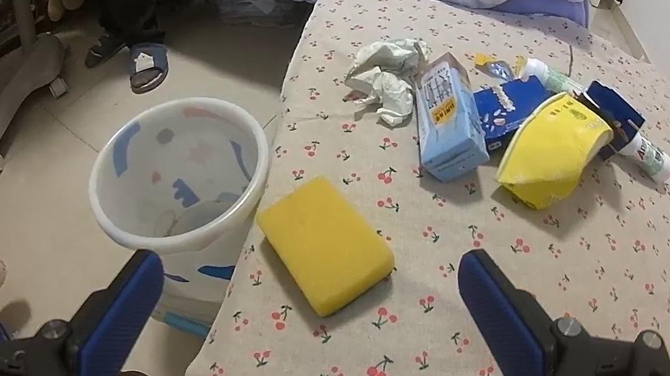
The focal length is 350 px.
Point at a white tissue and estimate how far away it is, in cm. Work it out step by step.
Location: (376, 69)
Edges: (350, 68), (410, 85)
Span in pixels = √((410 - 350)² + (85 - 68)²) = 62 px
Physical span ≈ 6.2 cm
Distance from the camera = focal length × physical span / span in pixels = 350 × 6.2 / 62 = 35.0 cm
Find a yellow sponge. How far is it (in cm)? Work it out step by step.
Location: (328, 248)
Edges: (288, 268), (363, 219)
Span in pixels = √((363 - 288)² + (268 - 219)²) = 90 px
Physical span ≈ 5.8 cm
Distance from the camera = focal length × physical span / span in pixels = 350 × 5.8 / 90 = 22.6 cm
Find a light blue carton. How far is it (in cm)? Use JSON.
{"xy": [453, 147], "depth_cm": 25.2}
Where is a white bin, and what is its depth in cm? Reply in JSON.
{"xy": [175, 185], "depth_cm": 44.7}
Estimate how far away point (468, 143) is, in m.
0.245
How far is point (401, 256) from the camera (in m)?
0.240
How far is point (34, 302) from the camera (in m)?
0.489
